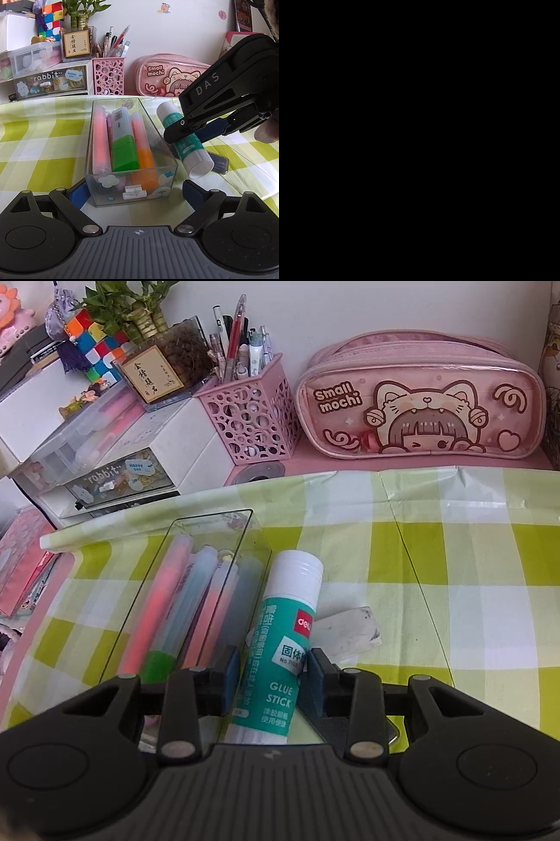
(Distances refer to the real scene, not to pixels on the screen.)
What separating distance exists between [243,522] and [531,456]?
0.899 ft

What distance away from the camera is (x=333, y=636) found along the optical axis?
0.181 meters

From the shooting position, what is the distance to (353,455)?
282 mm

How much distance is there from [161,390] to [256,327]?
12.0 cm

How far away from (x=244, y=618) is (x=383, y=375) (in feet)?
0.682

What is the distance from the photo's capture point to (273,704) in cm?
12.1

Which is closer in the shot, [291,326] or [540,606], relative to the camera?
[540,606]

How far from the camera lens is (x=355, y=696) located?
3.09 inches

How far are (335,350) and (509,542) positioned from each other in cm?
22.1

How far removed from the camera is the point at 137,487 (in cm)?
28.0

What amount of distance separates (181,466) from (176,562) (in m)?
0.104

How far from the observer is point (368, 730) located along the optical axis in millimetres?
62

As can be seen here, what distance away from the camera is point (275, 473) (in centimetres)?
32.0

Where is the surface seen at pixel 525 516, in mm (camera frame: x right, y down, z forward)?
(187, -37, 191)

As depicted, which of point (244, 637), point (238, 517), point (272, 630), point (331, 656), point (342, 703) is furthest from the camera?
point (238, 517)

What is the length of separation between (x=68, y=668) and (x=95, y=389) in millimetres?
286

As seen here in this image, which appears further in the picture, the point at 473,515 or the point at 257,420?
the point at 257,420

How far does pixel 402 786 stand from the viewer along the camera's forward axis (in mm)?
43

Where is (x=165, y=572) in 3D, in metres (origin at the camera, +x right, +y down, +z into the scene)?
(-0.081, 0.007, 0.217)

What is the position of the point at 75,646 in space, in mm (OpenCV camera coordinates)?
(-201, 81, 263)

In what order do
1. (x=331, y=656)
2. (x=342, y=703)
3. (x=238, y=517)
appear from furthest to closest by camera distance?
1. (x=238, y=517)
2. (x=331, y=656)
3. (x=342, y=703)

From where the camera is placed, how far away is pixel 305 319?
25.7 centimetres

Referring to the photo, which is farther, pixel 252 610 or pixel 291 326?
pixel 291 326
